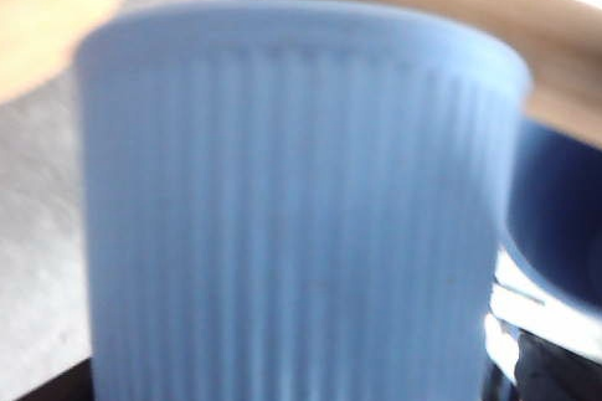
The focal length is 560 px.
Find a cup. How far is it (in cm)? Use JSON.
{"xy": [298, 157], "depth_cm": 6.8}
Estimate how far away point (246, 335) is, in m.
0.07
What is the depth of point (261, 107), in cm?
6.6
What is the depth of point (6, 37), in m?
0.17
